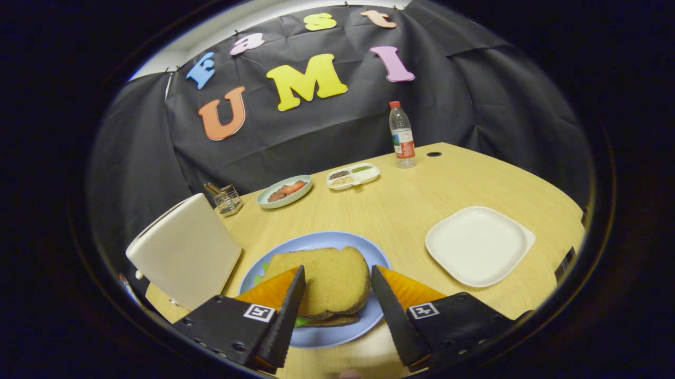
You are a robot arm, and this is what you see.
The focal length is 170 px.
Operator: How far from the white square tray seen at (x=477, y=245) is the wooden table seen at (x=401, y=205)?
[1] 65cm
[2] 34cm
[3] 9cm
[4] 18cm
Robot: 4
Operator: How far from point (x=279, y=90) is the white divided dish seen at (x=353, y=175)?
[1] 118cm
[2] 65cm
Robot: 2
Operator: How far from the blue plate seen at (x=337, y=241) is the pale green dish seen at (x=285, y=191)?
[1] 37cm
[2] 59cm
Robot: 1
Operator: How far from point (x=427, y=292) is point (x=234, y=131)?
[1] 98cm
[2] 45cm
[3] 21cm
[4] 10cm
Robot: 1
Operator: How far from point (x=206, y=176) is point (x=481, y=157)?
[1] 495cm
[2] 205cm
[3] 318cm
[4] 132cm
Robot: 4
Operator: How far from point (x=289, y=232) is point (x=334, y=227)?
[1] 88cm
[2] 43cm
[3] 21cm
[4] 10cm
Robot: 4
Operator: Tell me which of the white divided dish seen at (x=353, y=175) and the white square tray seen at (x=477, y=245) sits nearer to the lens.
[1] the white divided dish
[2] the white square tray
Robot: 2
Operator: closer to camera: the blue plate seen at (x=337, y=241) or point (x=279, y=90)?
[1] the blue plate seen at (x=337, y=241)
[2] point (x=279, y=90)
Robot: 1
